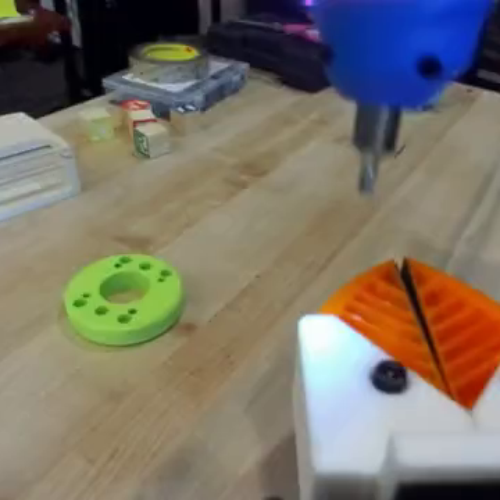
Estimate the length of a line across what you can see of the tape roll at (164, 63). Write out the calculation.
Real span ≈ 10.8 cm
Edge pixels: (129, 63), (207, 63)
Span in pixels = 207 - 129 = 78 px
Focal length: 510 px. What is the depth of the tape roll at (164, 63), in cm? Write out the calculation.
Distance = focal length · real span / span in pixels = 510 · 10.8 / 78 = 70.6 cm
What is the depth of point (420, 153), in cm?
66.6
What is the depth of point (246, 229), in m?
0.498
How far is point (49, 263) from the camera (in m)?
0.436
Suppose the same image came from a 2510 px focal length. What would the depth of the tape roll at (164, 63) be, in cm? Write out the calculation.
Distance = focal length · real span / span in pixels = 2510 · 10.8 / 78 = 347.5 cm
